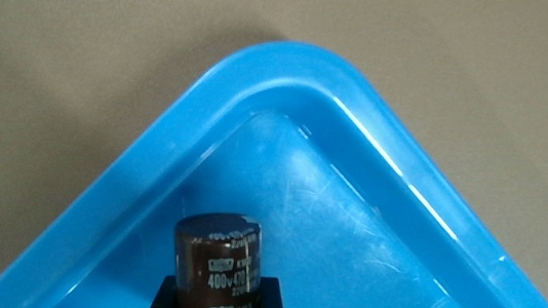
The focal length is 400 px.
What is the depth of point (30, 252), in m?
0.12
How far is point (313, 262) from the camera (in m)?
0.17
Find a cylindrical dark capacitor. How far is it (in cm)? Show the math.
Position in the image: (218, 244)
Edge pixels: (178, 291), (258, 291)
Span in pixels = 258 - 178 = 80 px
True span: about 2.6 cm
Depth = focal length * true span / span in pixels = 400 * 2.6 / 80 = 13.0 cm
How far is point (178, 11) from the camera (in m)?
0.14
